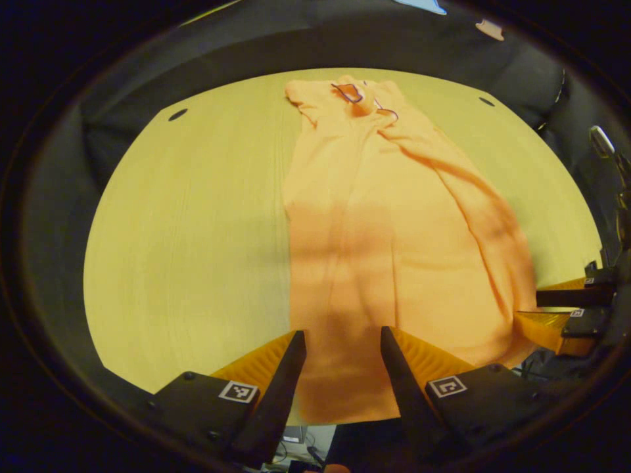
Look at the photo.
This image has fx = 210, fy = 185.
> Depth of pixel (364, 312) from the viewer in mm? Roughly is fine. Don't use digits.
one hundred sixty-two millimetres
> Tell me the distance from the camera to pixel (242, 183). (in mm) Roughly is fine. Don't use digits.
two hundred thirty millimetres
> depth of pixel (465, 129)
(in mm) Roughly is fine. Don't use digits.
two hundred seventy-five millimetres
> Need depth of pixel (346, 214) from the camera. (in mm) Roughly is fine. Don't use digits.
two hundred millimetres
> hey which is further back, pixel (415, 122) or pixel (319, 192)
pixel (415, 122)
